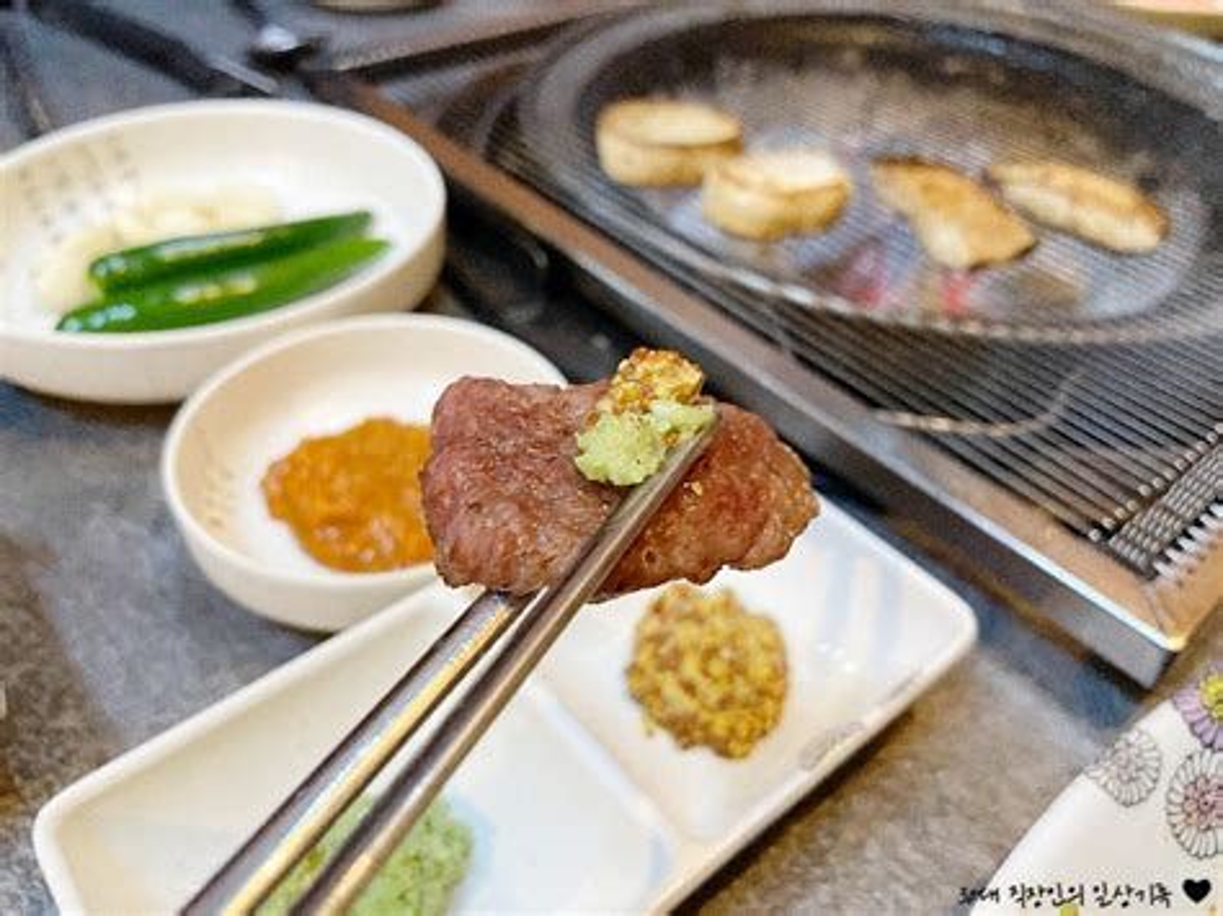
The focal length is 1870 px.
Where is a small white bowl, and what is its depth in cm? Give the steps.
Position in the image: (313, 408)
Endpoints: (199, 563), (442, 321)
Size in the image = √((442 - 199)² + (563 - 321)²) = 343 px
True size ≈ 7.3 cm
Depth = focal length · true size / size in the image = 1870 · 7.3 / 343 = 39.8 cm
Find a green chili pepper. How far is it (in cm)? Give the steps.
Position in the image: (225, 290)
Endpoints: (58, 328), (388, 246)
Size in the image = √((388 - 58)² + (328 - 246)²) = 340 px
True size ≈ 7.8 cm
Depth = focal length · true size / size in the image = 1870 · 7.8 / 340 = 42.9 cm
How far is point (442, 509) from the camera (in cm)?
26.8
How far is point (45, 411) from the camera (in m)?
0.410
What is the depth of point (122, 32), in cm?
56.0
